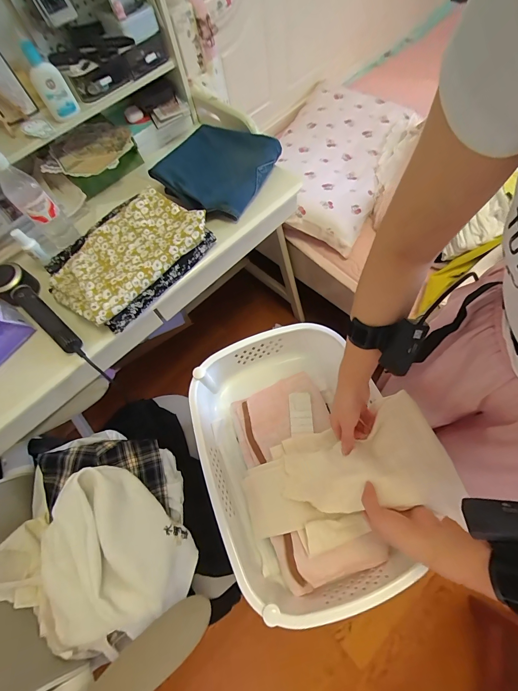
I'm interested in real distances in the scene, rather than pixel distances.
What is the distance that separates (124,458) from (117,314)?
32.8cm

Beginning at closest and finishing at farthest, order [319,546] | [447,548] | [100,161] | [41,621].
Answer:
[447,548], [319,546], [41,621], [100,161]

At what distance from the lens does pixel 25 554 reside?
2.010ft

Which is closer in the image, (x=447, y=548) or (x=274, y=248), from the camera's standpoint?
(x=447, y=548)

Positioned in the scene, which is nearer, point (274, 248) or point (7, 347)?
point (7, 347)

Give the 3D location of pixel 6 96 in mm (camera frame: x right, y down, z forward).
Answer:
(-551, -541, 666)

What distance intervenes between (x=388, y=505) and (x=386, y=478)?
3.6 cm

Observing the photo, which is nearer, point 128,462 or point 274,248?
point 128,462

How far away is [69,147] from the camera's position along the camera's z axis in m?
0.76

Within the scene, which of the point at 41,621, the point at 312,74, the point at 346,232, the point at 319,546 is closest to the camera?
the point at 319,546

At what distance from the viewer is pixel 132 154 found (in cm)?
79.8

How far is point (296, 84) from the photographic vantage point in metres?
1.03

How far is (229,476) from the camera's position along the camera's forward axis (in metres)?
0.56

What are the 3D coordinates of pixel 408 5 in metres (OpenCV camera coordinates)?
(0.555, -1.259, 1.133)

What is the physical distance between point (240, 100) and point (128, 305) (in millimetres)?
761

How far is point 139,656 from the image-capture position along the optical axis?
49.6 cm

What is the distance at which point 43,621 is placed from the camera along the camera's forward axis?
574mm

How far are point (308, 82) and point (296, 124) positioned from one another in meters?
0.14

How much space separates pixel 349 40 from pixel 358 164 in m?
0.47

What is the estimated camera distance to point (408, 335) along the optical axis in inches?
14.47

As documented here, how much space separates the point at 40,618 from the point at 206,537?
327mm

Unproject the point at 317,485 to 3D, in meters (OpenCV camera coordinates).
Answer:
(0.090, 0.213, 0.467)

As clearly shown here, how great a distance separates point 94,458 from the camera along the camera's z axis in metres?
0.66
